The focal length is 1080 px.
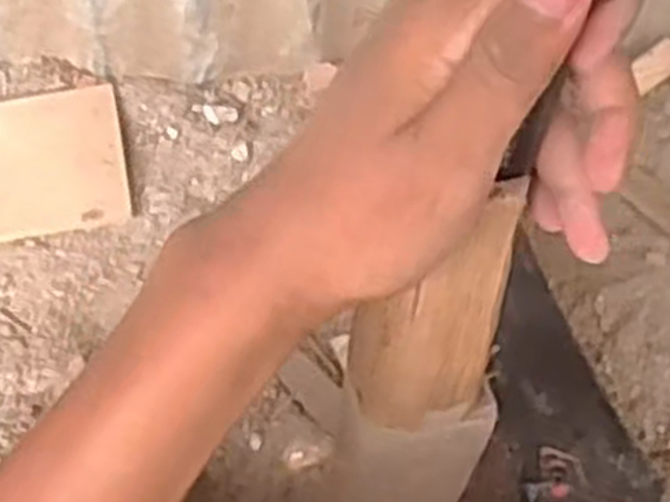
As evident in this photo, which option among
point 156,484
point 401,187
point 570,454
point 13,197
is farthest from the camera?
point 13,197

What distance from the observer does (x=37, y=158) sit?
0.809m

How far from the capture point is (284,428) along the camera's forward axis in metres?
0.736

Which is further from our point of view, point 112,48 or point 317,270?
point 112,48

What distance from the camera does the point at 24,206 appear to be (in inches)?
31.59

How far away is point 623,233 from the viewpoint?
83.2 cm

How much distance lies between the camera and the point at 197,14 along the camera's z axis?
792 mm

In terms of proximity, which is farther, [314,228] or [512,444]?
[512,444]

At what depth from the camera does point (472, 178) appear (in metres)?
0.259

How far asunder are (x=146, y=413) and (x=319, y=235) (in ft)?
0.215

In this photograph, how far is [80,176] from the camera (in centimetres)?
81.1

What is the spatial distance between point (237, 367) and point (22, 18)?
1.946 feet

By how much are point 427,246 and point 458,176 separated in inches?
0.79

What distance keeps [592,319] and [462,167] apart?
1.870 feet

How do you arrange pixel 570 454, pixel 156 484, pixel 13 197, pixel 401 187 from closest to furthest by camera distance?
pixel 401 187 → pixel 156 484 → pixel 570 454 → pixel 13 197

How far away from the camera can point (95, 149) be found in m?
0.817

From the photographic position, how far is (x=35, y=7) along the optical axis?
2.611 feet

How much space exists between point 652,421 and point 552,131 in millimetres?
509

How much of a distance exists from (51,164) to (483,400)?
1.582ft

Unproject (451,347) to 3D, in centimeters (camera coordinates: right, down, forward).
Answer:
(4.1, 3.4, 37.8)

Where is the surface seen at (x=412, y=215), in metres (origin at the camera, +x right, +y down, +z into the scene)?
(0.019, -0.009, 0.262)

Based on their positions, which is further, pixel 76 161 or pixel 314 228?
pixel 76 161

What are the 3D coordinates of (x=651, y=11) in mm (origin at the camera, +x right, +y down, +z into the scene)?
(245, -185, 840)
